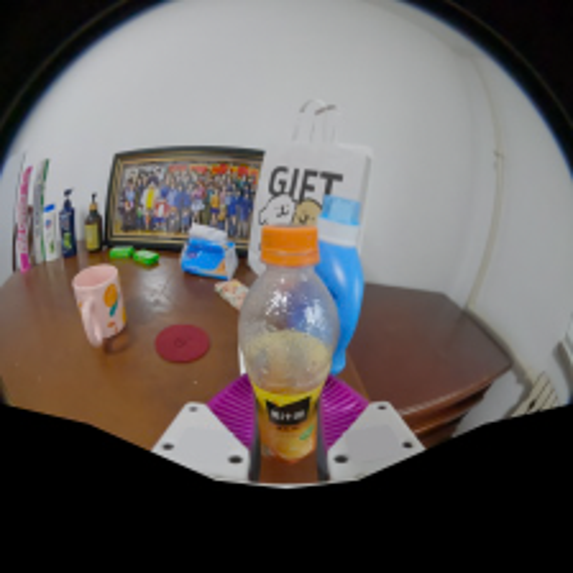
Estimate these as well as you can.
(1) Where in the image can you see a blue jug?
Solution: [336, 277]
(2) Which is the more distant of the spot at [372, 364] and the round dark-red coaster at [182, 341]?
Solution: the spot at [372, 364]
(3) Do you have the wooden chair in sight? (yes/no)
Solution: no
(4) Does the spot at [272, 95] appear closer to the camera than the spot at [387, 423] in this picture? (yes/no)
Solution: no
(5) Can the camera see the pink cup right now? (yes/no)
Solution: yes
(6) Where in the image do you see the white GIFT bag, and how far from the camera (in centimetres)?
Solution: [313, 185], 41.8 centimetres
